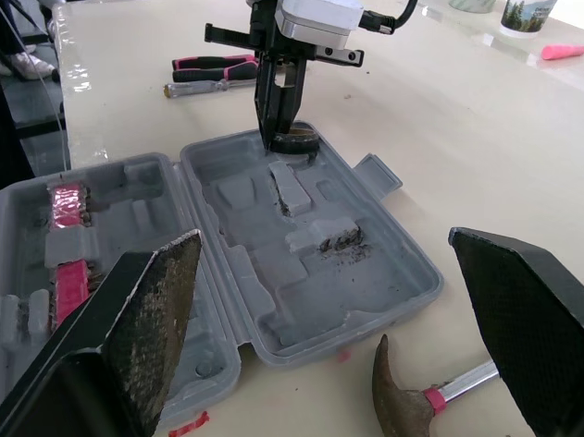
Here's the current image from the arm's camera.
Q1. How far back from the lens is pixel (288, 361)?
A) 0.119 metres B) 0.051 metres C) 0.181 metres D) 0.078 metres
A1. C)

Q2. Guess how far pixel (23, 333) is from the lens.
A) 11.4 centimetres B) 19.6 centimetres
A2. B)

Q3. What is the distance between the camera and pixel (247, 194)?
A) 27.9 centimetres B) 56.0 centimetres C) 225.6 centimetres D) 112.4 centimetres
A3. A)

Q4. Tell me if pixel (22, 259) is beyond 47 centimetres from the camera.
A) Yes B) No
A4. B)

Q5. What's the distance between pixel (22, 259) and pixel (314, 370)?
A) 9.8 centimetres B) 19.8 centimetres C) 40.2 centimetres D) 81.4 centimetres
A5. B)

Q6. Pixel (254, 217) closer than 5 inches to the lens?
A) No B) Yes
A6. A)

